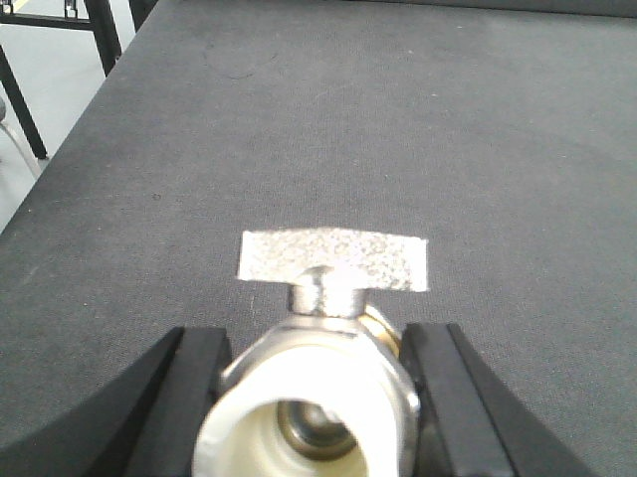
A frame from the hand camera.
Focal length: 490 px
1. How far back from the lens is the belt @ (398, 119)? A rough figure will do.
61 centimetres
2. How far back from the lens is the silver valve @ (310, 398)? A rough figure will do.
9 centimetres
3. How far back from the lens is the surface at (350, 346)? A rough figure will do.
10 centimetres
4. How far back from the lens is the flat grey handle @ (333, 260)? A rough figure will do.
12 centimetres
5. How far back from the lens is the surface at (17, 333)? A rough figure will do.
38 centimetres
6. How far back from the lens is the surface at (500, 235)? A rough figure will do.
47 centimetres
